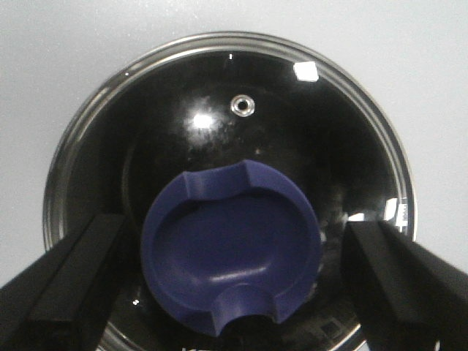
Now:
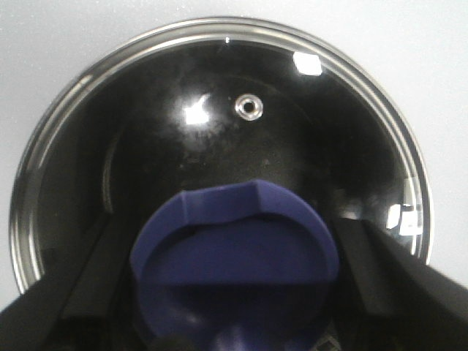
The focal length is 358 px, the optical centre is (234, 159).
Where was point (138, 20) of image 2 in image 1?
[150, 40]
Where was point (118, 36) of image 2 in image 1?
[133, 55]
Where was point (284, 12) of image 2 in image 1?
[279, 28]
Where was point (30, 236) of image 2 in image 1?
[60, 224]
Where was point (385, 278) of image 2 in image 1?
on the gripper
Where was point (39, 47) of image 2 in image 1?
[65, 68]
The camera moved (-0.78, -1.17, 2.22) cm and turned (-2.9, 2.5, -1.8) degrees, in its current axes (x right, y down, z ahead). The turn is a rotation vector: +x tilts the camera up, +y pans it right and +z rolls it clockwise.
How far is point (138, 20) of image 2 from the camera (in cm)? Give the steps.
Match in image 1: (150, 40)
Lens distortion: small
Without the rotation = (150, 40) rotated by (2.9, -2.5, 1.8) degrees = (136, 15)
Disparity in y = 15 − 20 = -5 px, too small to triangulate
Depth ≈ 21.9 cm
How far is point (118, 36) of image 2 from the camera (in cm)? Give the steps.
Match in image 1: (133, 55)
Lens distortion: small
Without the rotation = (133, 55) rotated by (2.9, -2.5, 1.8) degrees = (118, 30)
Disparity in y = 30 − 36 = -6 px, too small to triangulate
Depth ≈ 22.0 cm
